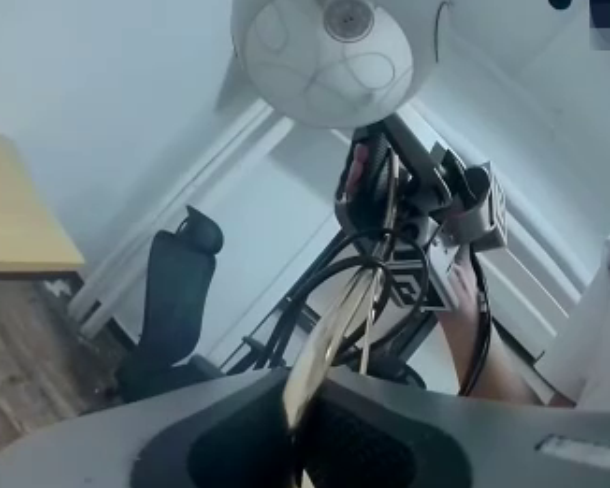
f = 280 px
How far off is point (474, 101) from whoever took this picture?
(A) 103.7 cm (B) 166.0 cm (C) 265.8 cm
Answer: B
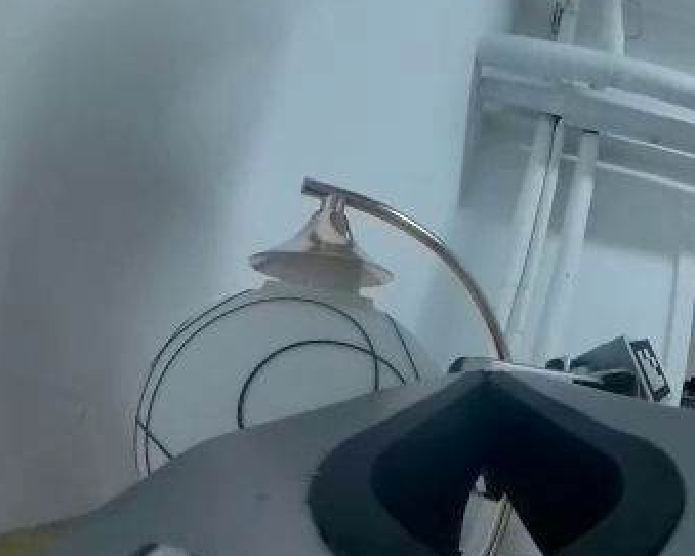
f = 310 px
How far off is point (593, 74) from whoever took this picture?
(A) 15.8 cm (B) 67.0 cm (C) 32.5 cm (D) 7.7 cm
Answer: B
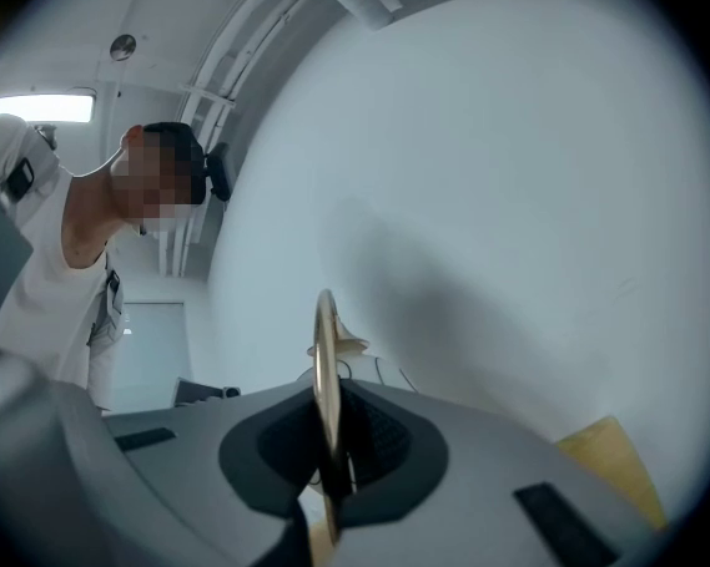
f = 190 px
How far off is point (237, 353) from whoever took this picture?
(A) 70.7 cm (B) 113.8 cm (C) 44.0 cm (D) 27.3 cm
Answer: B
